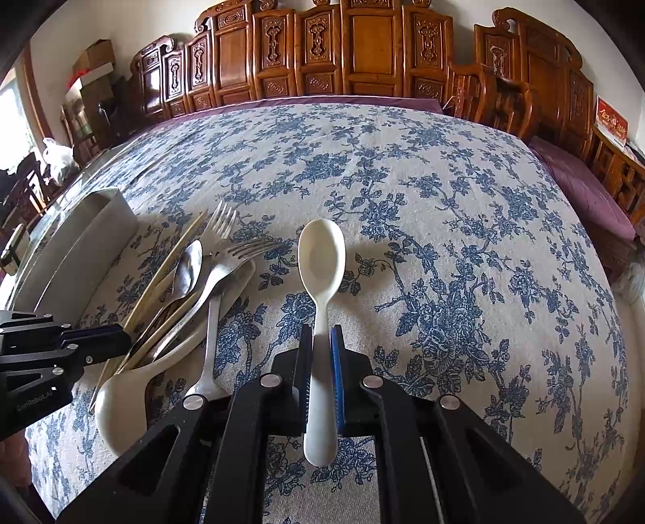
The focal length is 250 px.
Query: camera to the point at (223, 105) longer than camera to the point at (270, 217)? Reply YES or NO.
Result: YES
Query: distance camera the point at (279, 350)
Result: 13.9 cm
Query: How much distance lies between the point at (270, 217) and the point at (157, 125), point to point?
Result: 161.2 cm
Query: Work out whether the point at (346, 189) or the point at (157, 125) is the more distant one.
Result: the point at (157, 125)
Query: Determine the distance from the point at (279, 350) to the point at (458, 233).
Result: 16.6 cm
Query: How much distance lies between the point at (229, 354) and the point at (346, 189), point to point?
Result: 17.7 cm
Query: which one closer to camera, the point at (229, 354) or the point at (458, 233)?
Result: the point at (229, 354)
